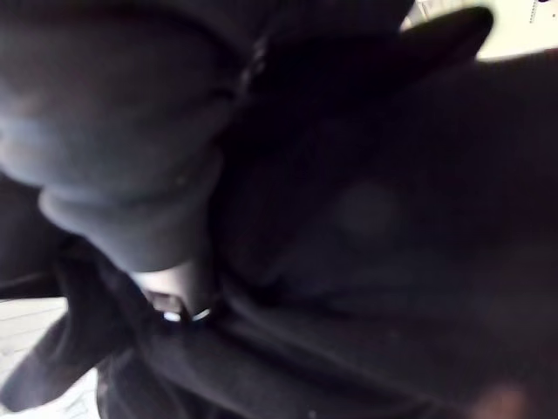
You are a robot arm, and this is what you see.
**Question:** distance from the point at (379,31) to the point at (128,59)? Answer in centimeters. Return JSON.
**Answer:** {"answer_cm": 9.0}

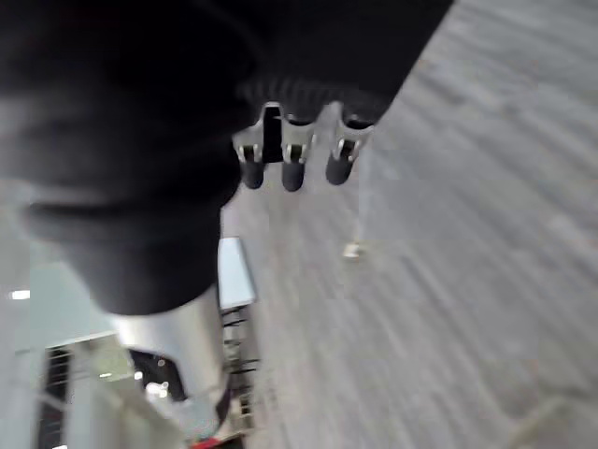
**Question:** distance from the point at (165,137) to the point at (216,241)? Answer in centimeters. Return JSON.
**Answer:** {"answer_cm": 3.0}

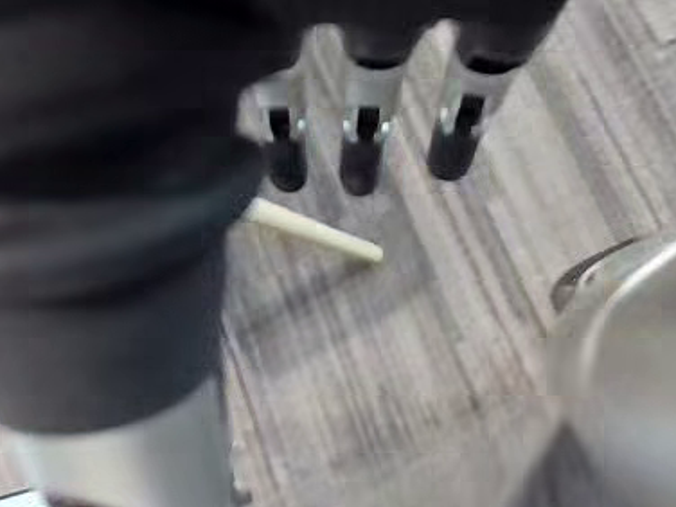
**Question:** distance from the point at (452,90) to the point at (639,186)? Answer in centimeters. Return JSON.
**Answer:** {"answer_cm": 44.6}

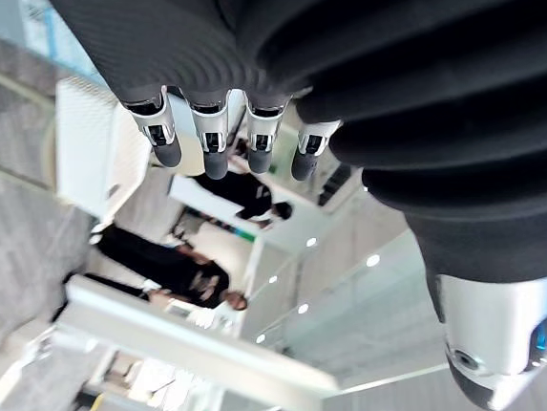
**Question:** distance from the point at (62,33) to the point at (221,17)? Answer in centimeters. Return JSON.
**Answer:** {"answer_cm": 35.4}

